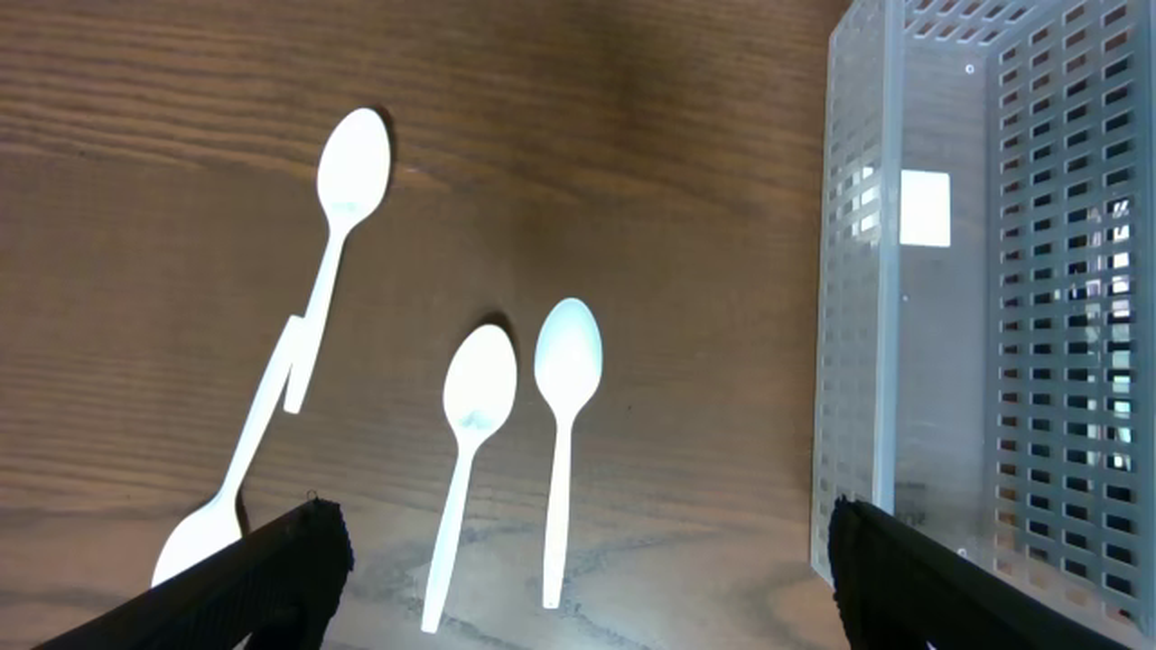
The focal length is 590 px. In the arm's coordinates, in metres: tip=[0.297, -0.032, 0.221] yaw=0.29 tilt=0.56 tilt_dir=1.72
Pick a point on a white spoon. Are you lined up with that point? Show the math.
White spoon: pixel (568, 358)
Spot straight below the gripper: (543, 425)
Offset right in the image ≈ 0.013 m
Offset up in the image ≈ 0.037 m
Image right, in the arm's axes = (cos(yaw), sin(yaw)) = (cos(0.29), sin(0.29)) = (0.958, 0.286)
Image up, in the arm's axes = (-sin(yaw), cos(yaw)) = (-0.286, 0.958)
Move = offset right * image right + offset up * image up = 0.013 * (0.958, 0.286) + 0.037 * (-0.286, 0.958) = (0.002, 0.039) m
Target = tip + move = (0.297, -0.032) + (0.002, 0.039) = (0.299, 0.007) m
Distance to move = sqrt(0.002^2 + 0.039^2) = 0.039 m
Lined up (within 0.02 m)? 0.039 >= 0.02, so no
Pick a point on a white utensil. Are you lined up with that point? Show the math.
White utensil: pixel (206, 531)
Spot straight below the gripper: (543, 425)
Offset right in the image ≈ -0.178 m
Offset up in the image ≈ -0.057 m
Image right, in the arm's axes = (cos(yaw), sin(yaw)) = (cos(0.29), sin(0.29)) = (0.958, 0.286)
Image up, in the arm's axes = (-sin(yaw), cos(yaw)) = (-0.286, 0.958)
Move = offset right * image right + offset up * image up = -0.178 * (0.958, 0.286) + (-0.057) * (-0.286, 0.958) = (-0.154, -0.106) m
Target = tip + move = (0.297, -0.032) + (-0.154, -0.106) = (0.143, -0.138) m
Distance to move = sqrt((-0.154)^2 + (-0.106)^2) = 0.187 m
Lined up (within 0.02 m)? 0.187 >= 0.02, so no
